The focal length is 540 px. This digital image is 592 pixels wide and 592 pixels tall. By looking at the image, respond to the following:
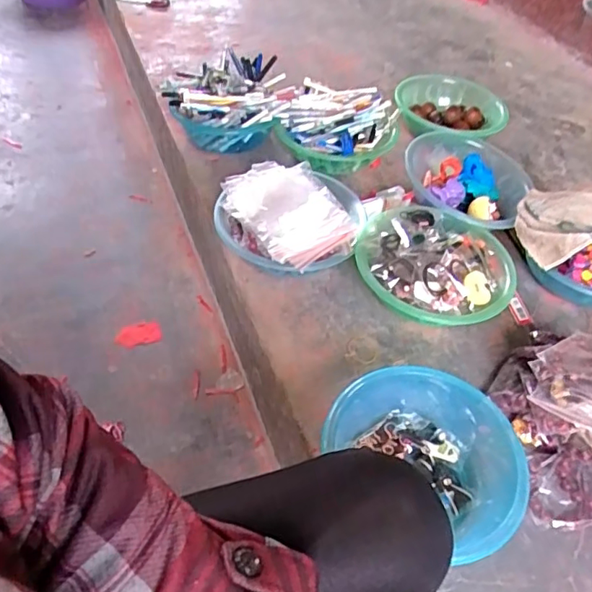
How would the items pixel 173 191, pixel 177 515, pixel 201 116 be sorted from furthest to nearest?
1. pixel 173 191
2. pixel 201 116
3. pixel 177 515

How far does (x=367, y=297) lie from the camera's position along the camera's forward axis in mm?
836

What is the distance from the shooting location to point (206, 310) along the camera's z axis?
1043mm

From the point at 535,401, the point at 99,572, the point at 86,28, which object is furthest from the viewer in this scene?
the point at 86,28

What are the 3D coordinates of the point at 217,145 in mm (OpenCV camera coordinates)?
(-148, -285, 1026)

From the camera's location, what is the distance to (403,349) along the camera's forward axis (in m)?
0.784

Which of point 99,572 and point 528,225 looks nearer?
point 99,572

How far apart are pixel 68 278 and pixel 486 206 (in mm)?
814

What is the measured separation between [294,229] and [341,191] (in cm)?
14.0

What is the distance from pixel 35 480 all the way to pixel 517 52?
1624 millimetres

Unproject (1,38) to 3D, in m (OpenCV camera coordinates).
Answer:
(-0.968, -0.847, 1.783)

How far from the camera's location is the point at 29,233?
3.736 ft

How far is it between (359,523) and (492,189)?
798 millimetres

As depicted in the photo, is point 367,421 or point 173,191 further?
point 173,191

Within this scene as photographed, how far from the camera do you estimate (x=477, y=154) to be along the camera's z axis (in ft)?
3.233

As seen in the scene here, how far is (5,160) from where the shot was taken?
1.304 metres

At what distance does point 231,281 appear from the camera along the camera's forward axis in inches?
33.28

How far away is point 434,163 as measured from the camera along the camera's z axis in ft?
3.325

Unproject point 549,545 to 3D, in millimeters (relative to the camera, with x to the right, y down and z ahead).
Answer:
(289, 284, 618)

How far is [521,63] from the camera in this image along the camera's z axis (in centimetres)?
145.5

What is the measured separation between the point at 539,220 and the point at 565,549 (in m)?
0.470

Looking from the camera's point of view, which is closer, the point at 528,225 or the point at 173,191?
the point at 528,225

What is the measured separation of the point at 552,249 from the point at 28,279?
3.156ft
